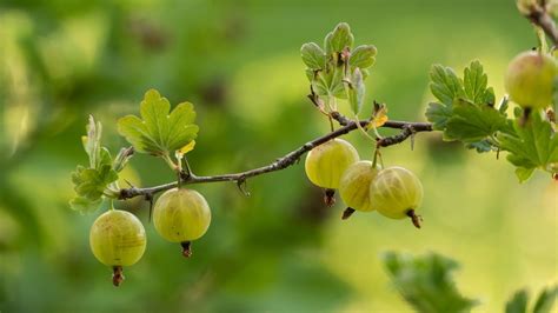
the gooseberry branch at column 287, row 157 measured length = 0.092 meters
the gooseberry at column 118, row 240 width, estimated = 0.016 meters
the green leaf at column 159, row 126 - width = 0.023 meters
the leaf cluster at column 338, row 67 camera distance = 0.477 meters
